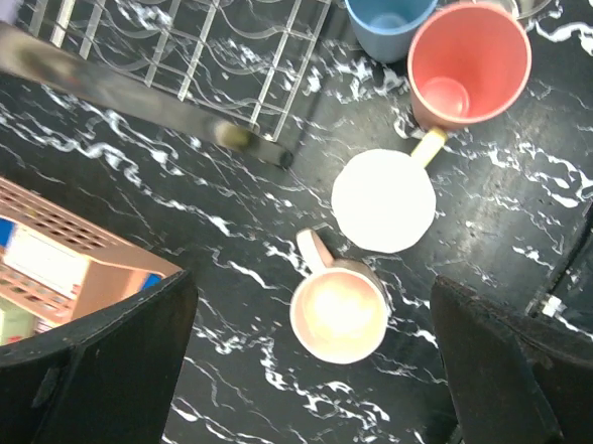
How far must the jaws travel forward to reach the level of the light blue tumbler? [inches]
Something like 14 in.
How far is the light blue tumbler displaced sideways from the gripper fingers? [inches]
It comes to 3 in right.
